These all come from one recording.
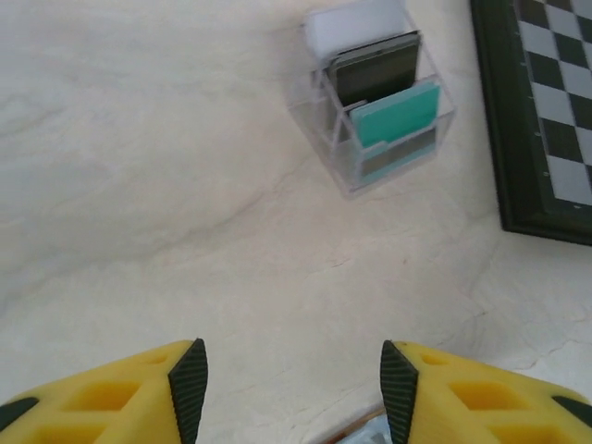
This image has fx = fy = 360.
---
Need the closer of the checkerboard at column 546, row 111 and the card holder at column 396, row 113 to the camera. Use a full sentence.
Of the checkerboard at column 546, row 111 and the card holder at column 396, row 113, the camera is closer to the card holder.

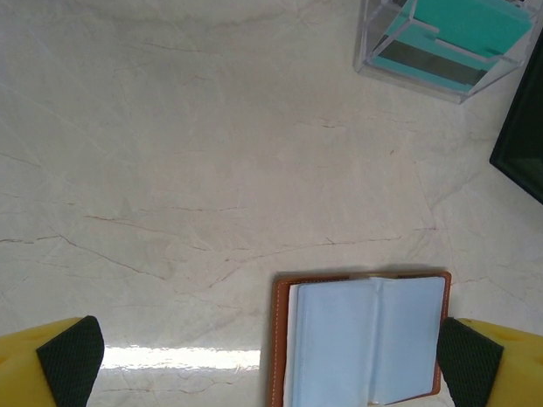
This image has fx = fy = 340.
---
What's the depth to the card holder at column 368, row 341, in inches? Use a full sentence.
Looking through the camera, the card holder at column 368, row 341 is about 9.7 inches away.

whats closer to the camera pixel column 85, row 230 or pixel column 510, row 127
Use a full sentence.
For pixel column 85, row 230 versus pixel column 510, row 127, closer to the camera is pixel column 85, row 230.

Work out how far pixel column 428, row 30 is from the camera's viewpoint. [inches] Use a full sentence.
The image puts pixel column 428, row 30 at a depth of 8.2 inches.

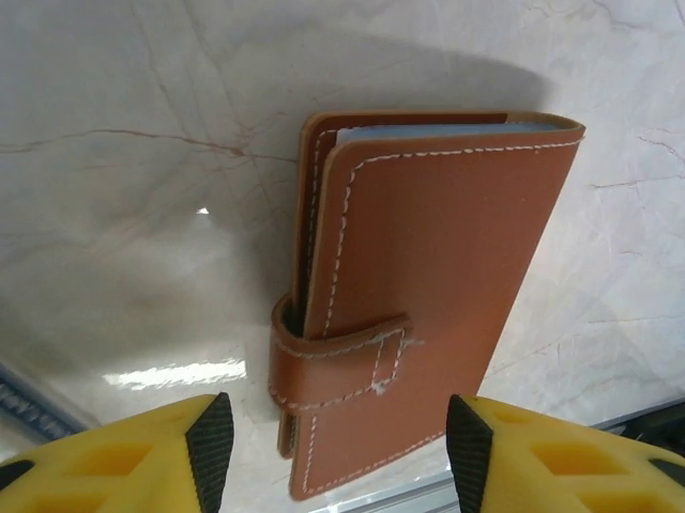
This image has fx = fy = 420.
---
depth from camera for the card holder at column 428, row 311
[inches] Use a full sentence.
The image puts the card holder at column 428, row 311 at a depth of 4.0 inches.

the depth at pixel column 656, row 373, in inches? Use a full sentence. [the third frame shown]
From where the picture was taken, pixel column 656, row 373 is about 11.2 inches away.

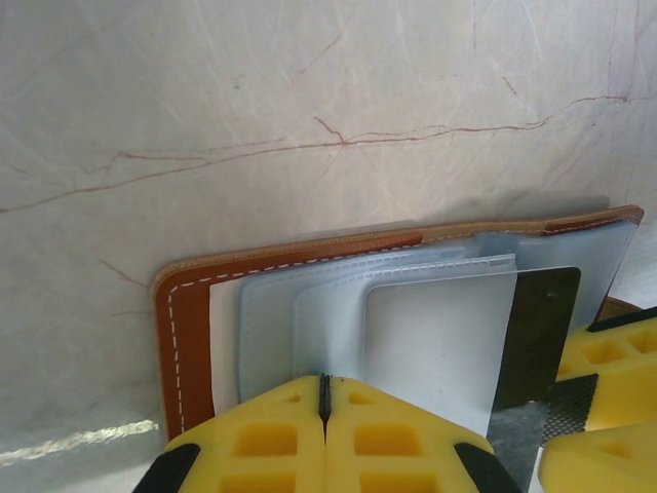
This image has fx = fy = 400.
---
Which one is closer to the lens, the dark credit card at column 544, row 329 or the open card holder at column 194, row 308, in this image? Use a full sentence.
Of the dark credit card at column 544, row 329 and the open card holder at column 194, row 308, the one in front from the camera's view is the open card holder.

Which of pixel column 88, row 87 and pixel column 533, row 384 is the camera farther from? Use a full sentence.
When pixel column 88, row 87 and pixel column 533, row 384 are compared by camera distance, the farther is pixel column 533, row 384.

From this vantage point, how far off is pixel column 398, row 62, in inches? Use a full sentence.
The distance between the lens and pixel column 398, row 62 is 2.9 inches.

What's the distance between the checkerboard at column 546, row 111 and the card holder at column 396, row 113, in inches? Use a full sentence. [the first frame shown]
The checkerboard at column 546, row 111 and the card holder at column 396, row 113 are 6.4 inches apart.

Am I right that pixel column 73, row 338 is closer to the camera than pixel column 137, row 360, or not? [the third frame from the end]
Yes

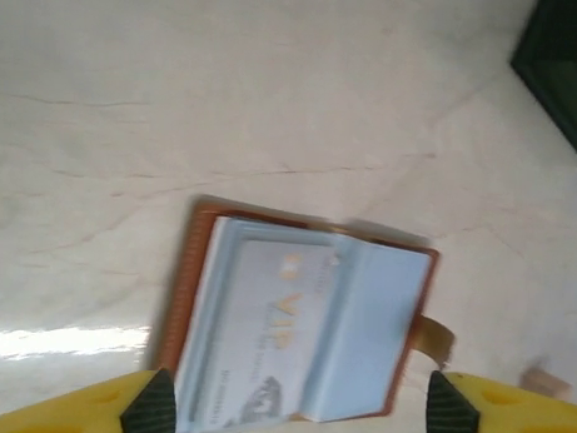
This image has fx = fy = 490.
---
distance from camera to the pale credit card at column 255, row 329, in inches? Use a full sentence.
Looking through the camera, the pale credit card at column 255, row 329 is about 8.4 inches away.

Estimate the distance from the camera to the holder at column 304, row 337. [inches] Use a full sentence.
The holder at column 304, row 337 sits 9.2 inches from the camera.

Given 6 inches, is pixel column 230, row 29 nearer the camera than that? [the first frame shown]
No

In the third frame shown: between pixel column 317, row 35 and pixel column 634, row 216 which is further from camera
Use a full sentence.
From the camera's viewpoint, the farther of pixel column 317, row 35 and pixel column 634, row 216 is pixel column 634, row 216.

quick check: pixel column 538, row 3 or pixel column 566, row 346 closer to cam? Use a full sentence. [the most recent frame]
Of pixel column 566, row 346 and pixel column 538, row 3, the one nearer the lens is pixel column 538, row 3.

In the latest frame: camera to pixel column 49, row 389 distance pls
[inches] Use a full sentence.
The camera sees pixel column 49, row 389 at a depth of 7.1 inches.

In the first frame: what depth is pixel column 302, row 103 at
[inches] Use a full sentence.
Measured from the camera, pixel column 302, row 103 is 12.2 inches away.

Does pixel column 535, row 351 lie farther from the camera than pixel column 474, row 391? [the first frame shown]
Yes

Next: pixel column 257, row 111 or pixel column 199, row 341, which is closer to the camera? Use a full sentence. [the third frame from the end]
Depth-wise, of pixel column 257, row 111 and pixel column 199, row 341, the nearer is pixel column 257, row 111.

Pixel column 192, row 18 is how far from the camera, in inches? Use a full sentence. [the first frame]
Pixel column 192, row 18 has a depth from the camera of 12.3 inches.

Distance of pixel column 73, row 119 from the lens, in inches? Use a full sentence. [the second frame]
Along the camera's viewing axis, pixel column 73, row 119 is 6.8 inches out.

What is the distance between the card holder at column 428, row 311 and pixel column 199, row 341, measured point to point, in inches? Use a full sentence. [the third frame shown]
Measured in 3D, the distance from the card holder at column 428, row 311 to pixel column 199, row 341 is 2.3 inches.

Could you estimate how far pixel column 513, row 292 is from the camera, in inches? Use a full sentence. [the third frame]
The camera is separated from pixel column 513, row 292 by 4.7 inches.

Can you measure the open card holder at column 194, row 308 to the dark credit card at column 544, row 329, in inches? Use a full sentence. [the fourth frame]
The vector from the open card holder at column 194, row 308 to the dark credit card at column 544, row 329 has a length of 3.4 inches.

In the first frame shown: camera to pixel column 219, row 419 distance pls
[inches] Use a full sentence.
From the look of it, pixel column 219, row 419 is 8.5 inches from the camera.

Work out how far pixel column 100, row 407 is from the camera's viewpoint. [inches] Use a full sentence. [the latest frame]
The z-distance from the camera to pixel column 100, row 407 is 2.9 inches.

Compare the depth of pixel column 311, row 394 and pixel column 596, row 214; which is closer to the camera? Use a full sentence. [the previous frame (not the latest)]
Comparing how far pixel column 311, row 394 and pixel column 596, row 214 are from the camera, the nearer is pixel column 311, row 394.

